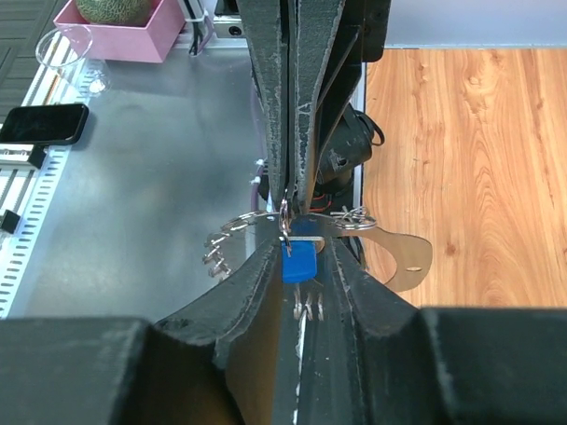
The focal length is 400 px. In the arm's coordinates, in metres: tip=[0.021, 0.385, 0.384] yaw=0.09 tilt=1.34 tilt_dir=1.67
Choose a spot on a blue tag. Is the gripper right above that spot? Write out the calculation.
Blue tag: at (303, 259)
Going straight down, the gripper lands at: (325, 352)
Gap right in the picture ≈ 0.005 m, after correcting for the viewing angle (in raw pixels, the point is left of the landing spot)
Gap up in the picture ≈ -0.001 m
Picture right, in the arm's axes = (cos(yaw), sin(yaw)) = (cos(0.09), sin(0.09)) = (0.996, 0.090)
Picture up, in the arm's axes = (-sin(yaw), cos(yaw)) = (-0.090, 0.996)
Move = gap right * picture right + gap up * picture up = 0.005 * (0.996, 0.090) + (-0.001) * (-0.090, 0.996) = (0.005, -0.001) m
Goal = tip + move = (0.021, 0.385) + (0.005, -0.001) = (0.026, 0.384) m
Length of the move = sqrt(0.005^2 + (-0.001)^2) = 0.005 m
Lined up (within 0.02 m)? 0.005 < 0.02, so yes
